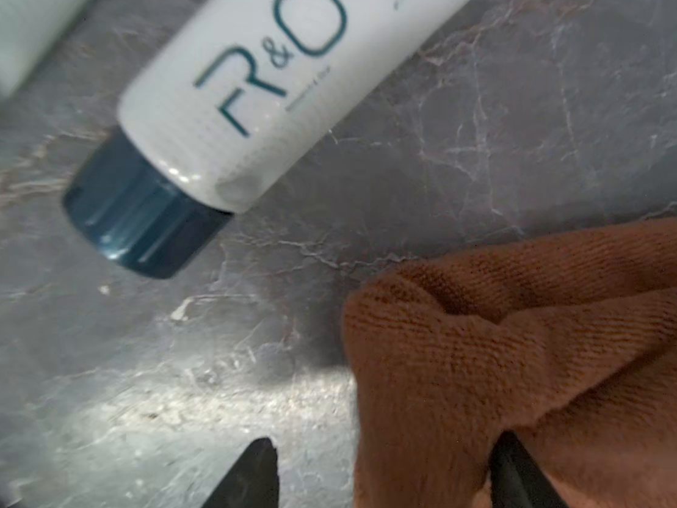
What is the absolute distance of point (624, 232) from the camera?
100 millimetres

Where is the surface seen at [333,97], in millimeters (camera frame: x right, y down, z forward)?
(-1, -29, 83)

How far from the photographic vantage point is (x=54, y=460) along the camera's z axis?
12.7cm

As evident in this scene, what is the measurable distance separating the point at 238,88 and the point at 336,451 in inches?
3.91

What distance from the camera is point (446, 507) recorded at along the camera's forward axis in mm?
82

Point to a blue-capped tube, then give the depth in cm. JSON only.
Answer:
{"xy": [248, 44], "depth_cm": 7.5}

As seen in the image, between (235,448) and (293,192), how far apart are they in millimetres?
73

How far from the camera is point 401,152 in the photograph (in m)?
0.107

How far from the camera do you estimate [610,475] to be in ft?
0.303

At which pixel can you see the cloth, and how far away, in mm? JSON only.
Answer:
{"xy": [659, 392], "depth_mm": 81}

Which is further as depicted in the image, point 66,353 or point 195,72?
point 66,353

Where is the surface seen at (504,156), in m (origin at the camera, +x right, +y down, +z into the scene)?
(0.045, -0.025, 0.106)

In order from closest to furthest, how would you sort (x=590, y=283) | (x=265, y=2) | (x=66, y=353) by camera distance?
(x=265, y=2) < (x=590, y=283) < (x=66, y=353)

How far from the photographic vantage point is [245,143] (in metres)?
0.078

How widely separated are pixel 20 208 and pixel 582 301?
143 mm

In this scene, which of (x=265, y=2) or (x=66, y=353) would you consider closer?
(x=265, y=2)

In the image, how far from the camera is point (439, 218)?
110mm

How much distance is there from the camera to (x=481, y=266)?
100mm

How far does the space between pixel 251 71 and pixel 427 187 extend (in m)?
0.054
